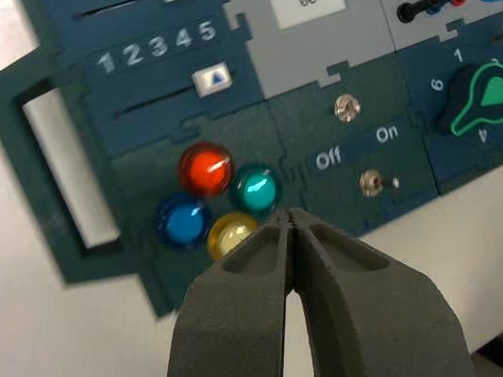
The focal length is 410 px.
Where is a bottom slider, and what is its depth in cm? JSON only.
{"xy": [213, 79], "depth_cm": 23.3}
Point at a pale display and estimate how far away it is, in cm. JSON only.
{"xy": [308, 1], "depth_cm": 26.0}
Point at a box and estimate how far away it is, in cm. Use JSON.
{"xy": [335, 70], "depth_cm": 26.7}
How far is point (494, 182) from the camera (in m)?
0.420
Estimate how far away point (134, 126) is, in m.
0.231
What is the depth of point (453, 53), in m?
0.293
